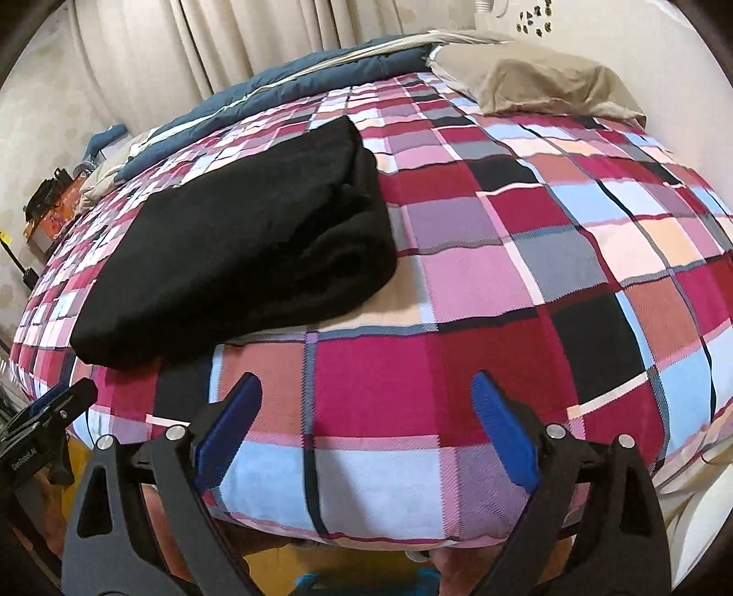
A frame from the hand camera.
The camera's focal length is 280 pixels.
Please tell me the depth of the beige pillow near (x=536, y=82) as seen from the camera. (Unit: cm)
Approximately 31.0 centimeters.
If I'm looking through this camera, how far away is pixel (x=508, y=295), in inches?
6.0 inches from the camera.
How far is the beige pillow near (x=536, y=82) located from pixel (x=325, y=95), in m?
They're about 0.580 meters apart.
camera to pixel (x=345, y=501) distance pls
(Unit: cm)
About 10.8 centimeters from the camera.
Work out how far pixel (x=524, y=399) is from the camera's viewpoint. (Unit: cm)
Looks like 11.5 centimeters.
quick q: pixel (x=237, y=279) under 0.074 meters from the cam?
No.
